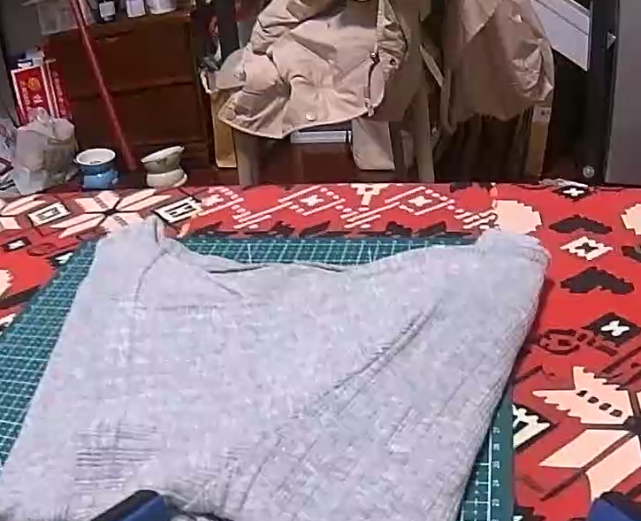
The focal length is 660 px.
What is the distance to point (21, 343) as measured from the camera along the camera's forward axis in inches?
14.42

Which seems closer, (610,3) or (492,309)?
(492,309)

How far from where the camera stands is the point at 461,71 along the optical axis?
106.4 cm

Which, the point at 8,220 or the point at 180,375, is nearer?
the point at 180,375

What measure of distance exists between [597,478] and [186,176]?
68.22 inches

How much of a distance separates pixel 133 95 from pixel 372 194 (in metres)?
1.531

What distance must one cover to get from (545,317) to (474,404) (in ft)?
0.323

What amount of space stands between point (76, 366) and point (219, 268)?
0.107 meters

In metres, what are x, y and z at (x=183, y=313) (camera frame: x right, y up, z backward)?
(-0.071, -0.026, -0.333)

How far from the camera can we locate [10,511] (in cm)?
23.8

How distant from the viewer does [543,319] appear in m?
0.335

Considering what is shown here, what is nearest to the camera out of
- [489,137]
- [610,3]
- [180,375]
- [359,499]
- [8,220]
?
[359,499]

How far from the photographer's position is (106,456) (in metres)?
0.244

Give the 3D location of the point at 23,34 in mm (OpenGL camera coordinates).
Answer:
(-1127, 873, -2205)

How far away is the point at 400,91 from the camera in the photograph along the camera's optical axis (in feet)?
3.292

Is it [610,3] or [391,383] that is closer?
[391,383]

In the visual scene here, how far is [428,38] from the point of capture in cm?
100.5

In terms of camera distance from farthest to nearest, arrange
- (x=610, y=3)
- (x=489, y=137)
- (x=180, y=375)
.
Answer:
1. (x=489, y=137)
2. (x=610, y=3)
3. (x=180, y=375)

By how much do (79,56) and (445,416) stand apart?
1868 millimetres

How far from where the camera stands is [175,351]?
0.307 meters

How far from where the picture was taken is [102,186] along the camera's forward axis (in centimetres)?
189.8

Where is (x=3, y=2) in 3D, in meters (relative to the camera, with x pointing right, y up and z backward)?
(-1.218, 1.010, -2.167)

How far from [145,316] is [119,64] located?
1.658 metres
